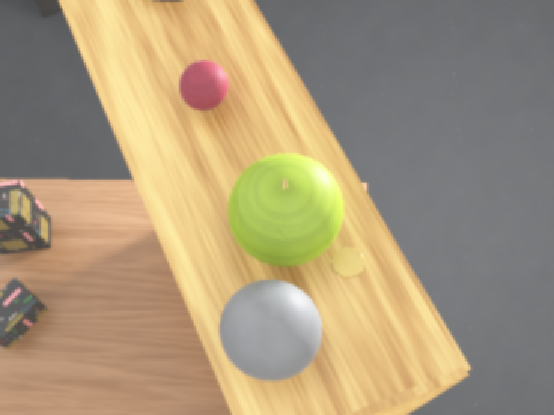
Q1. What is the range offset of the spot at pixel [414, 187] behind the box at [11, 313]? No need to be exact.
A1. How much farther the spot at pixel [414, 187] is than the box at [11, 313] from the camera: 40 inches.

Q2. What's the distance from my viewpoint to the spot at pixel [307, 145]? No need to be exact.
A2. The camera depth at the spot at pixel [307, 145] is 21 inches.

Q3. In this picture, how far from the camera is the coin at [347, 262]? No need to be exact.
A3. As far as I can tell, the coin at [347, 262] is 19 inches from the camera.

Q4. Judge whether the ball at [270, 330] lies more than 40 inches away from the camera.
A4. No

Q5. how far away is the spot at pixel [359, 11] from the camera in this shot
No need to be exact.
A5. The depth of the spot at pixel [359, 11] is 91 inches.

Q6. Which one is less deep in the scene, the spot at pixel [5, 33] or the spot at pixel [295, 134]?
A6. Of the two, the spot at pixel [5, 33] and the spot at pixel [295, 134], the one nearest the camera is the spot at pixel [295, 134].

